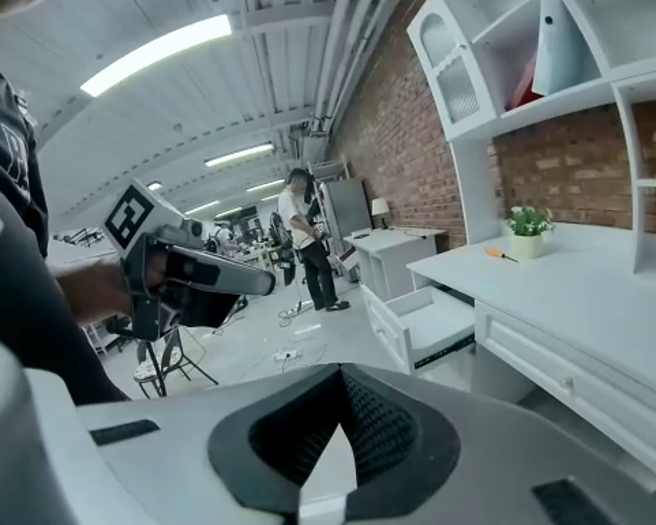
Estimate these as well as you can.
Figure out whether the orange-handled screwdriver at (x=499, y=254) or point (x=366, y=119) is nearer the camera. The orange-handled screwdriver at (x=499, y=254)
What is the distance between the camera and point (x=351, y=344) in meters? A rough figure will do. Around 1.6 m
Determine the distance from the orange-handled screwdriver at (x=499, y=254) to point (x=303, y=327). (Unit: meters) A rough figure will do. Around 1.9 m
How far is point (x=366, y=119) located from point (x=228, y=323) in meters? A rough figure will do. Around 3.3 m
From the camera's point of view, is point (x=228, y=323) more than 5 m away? No
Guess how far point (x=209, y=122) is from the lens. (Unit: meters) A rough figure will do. Around 2.5 m
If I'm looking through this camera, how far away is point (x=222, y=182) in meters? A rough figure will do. Around 4.1 m
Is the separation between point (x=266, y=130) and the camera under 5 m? Yes
